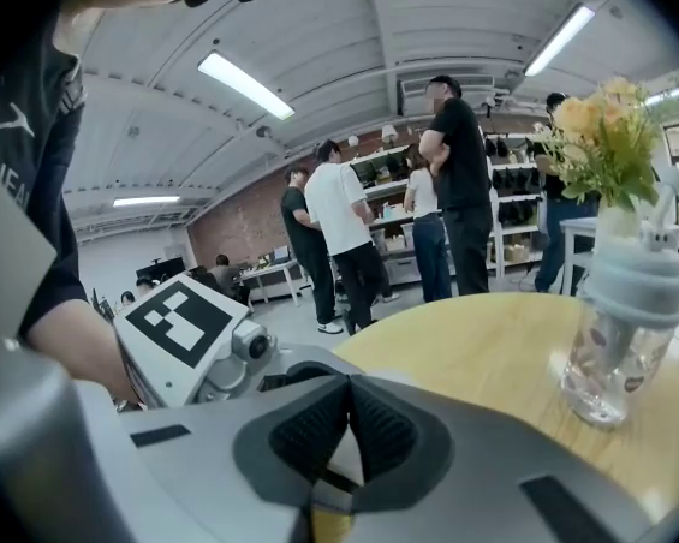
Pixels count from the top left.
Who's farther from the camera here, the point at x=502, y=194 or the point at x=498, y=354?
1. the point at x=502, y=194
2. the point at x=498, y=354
1
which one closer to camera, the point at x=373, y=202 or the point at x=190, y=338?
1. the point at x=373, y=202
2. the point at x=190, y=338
2
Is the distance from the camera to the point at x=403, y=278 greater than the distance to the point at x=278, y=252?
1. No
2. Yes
1
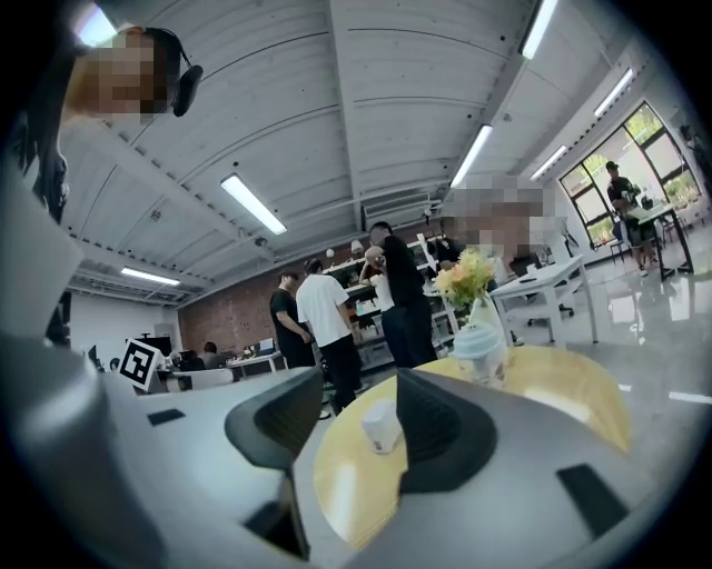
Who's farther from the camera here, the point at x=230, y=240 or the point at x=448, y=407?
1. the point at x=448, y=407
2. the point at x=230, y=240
2
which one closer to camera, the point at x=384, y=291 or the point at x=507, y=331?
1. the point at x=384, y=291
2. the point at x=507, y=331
2
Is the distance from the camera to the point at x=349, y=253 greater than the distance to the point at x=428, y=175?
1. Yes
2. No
1
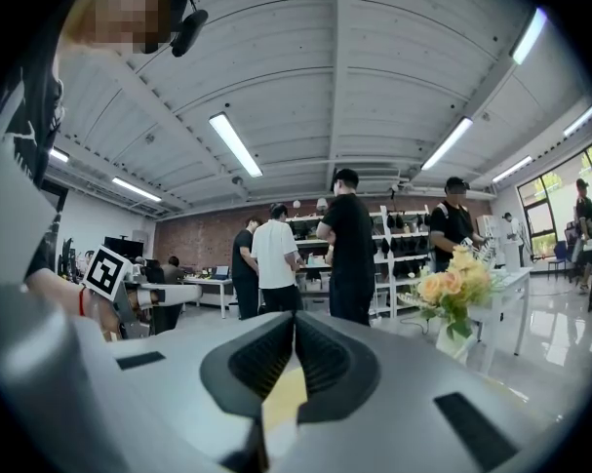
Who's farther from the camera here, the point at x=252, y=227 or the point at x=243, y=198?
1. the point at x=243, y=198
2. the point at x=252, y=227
1
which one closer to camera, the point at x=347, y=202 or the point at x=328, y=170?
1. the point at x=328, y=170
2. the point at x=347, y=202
2
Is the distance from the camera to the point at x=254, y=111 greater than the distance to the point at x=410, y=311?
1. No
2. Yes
1
